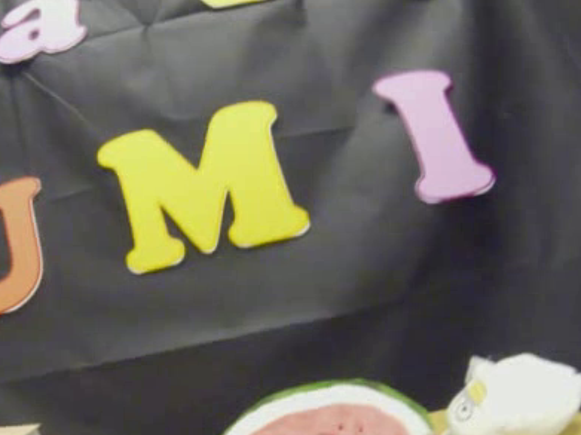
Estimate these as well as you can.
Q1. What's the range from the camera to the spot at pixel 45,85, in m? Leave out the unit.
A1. 0.954

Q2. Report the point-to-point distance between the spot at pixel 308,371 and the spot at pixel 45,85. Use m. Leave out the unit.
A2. 0.904

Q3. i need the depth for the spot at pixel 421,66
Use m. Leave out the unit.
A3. 0.938

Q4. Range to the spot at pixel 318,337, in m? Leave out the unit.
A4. 0.852

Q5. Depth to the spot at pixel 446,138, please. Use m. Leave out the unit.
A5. 0.912

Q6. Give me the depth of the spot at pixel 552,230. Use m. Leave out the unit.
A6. 0.882

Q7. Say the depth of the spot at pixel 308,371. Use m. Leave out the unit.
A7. 0.842

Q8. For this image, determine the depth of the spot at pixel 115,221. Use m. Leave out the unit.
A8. 0.905

